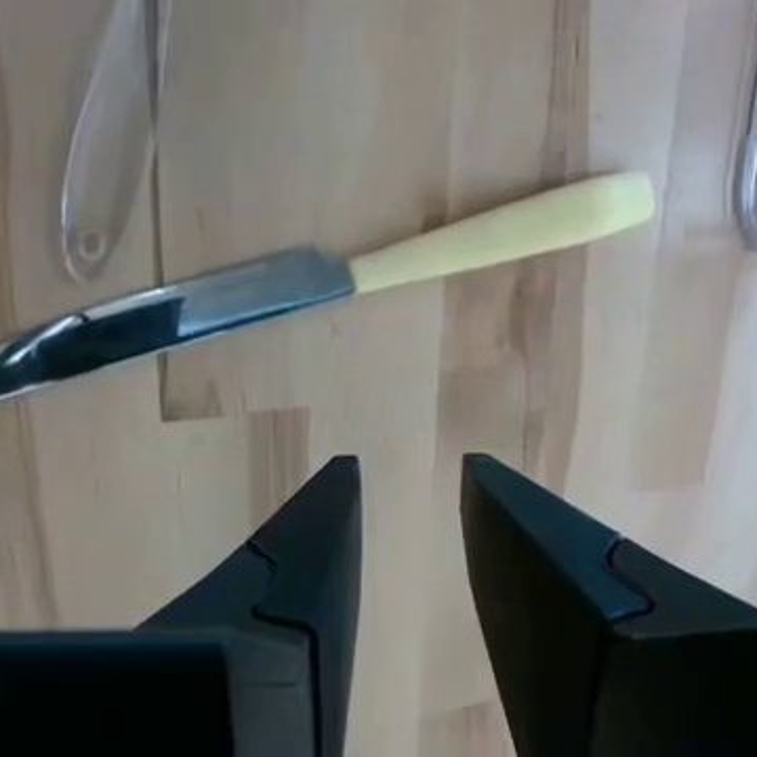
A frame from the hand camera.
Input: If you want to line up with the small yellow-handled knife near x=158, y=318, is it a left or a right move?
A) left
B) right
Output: A
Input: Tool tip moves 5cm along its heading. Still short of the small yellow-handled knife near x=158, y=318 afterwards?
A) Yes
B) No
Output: A
